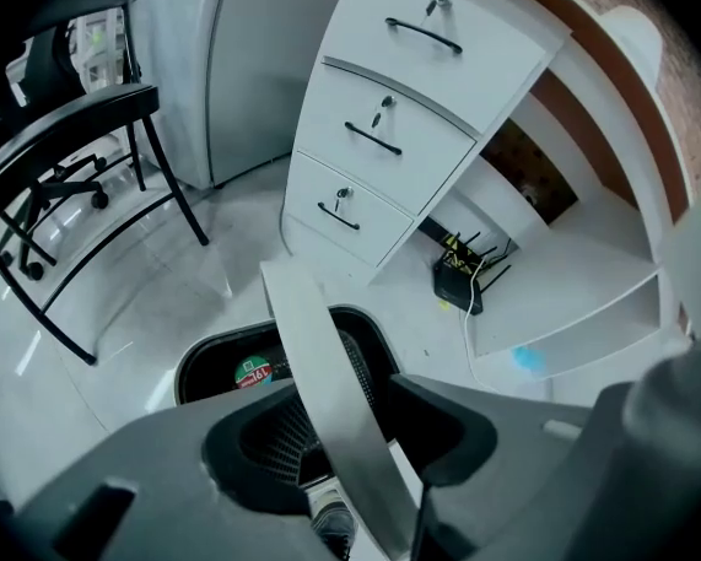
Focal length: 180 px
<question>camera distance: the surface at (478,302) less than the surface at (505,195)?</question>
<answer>nope</answer>
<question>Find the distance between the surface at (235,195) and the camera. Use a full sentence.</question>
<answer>The z-distance from the camera to the surface at (235,195) is 542 millimetres.</answer>
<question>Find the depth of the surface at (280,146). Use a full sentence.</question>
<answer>The distance from the camera to the surface at (280,146) is 735 millimetres.</answer>
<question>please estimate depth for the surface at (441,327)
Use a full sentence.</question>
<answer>In this image, the depth of the surface at (441,327) is roughly 641 millimetres.</answer>
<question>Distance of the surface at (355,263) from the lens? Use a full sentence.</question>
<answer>In camera coordinates, the surface at (355,263) has a depth of 506 millimetres.</answer>
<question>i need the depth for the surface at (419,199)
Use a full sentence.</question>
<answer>Along the camera's viewing axis, the surface at (419,199) is 332 millimetres out.</answer>
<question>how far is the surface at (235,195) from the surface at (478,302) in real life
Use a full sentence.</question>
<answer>The surface at (235,195) lies at a distance from the surface at (478,302) of about 1041 millimetres.</answer>
